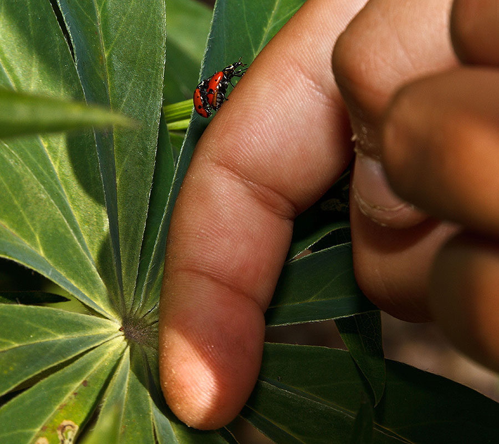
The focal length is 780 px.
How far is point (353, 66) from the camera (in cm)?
8.3
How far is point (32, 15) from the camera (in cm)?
10.2
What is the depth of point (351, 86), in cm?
8.4
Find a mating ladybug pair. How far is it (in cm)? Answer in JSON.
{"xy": [215, 89], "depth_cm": 11.6}
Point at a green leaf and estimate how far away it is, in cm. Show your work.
Position in the image: (154, 230)
Opposite edges: (148, 318), (163, 116)
Span in pixels = √((163 − 148)² + (318 − 116)²) = 203 px
Actual span ≈ 2.9 cm
Depth = focal length × actual span ÷ span in pixels = 780 × 2.9 ÷ 203 = 11.1 cm
